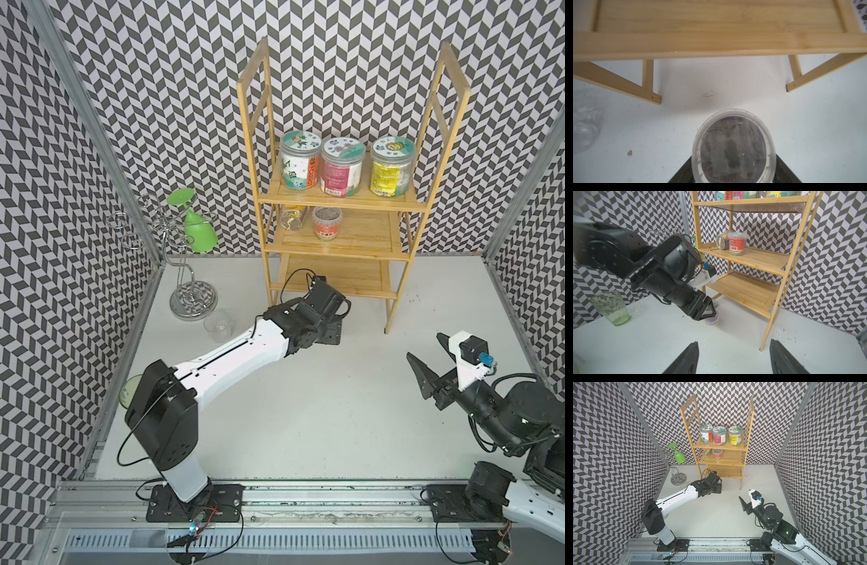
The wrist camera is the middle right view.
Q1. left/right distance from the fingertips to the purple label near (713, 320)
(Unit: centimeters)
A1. Left by 6 centimeters.

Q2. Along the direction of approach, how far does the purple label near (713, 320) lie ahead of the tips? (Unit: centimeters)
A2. 29 centimeters.

